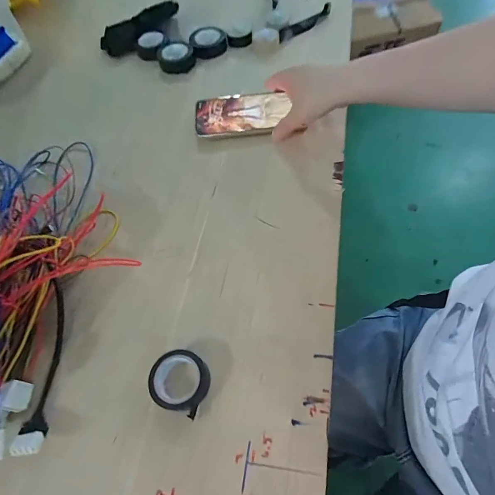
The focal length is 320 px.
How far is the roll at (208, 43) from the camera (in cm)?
55.0
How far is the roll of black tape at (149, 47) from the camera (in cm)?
55.2
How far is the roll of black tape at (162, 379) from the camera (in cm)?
31.5
